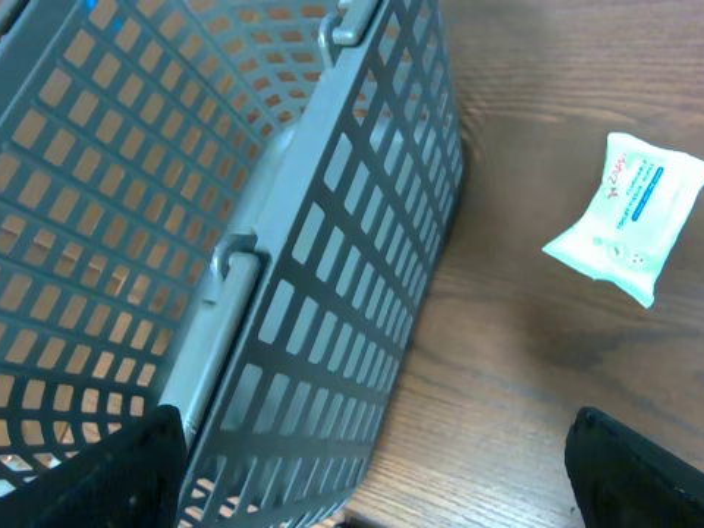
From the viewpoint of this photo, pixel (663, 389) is 0.330 m away.
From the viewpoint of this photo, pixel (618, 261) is 0.353 m away.
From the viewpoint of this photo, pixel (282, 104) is 0.502 m away.
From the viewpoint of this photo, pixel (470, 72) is 0.507 m away.
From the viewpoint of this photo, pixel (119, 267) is 0.406 m away.
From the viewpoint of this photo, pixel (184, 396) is 0.138 m away.
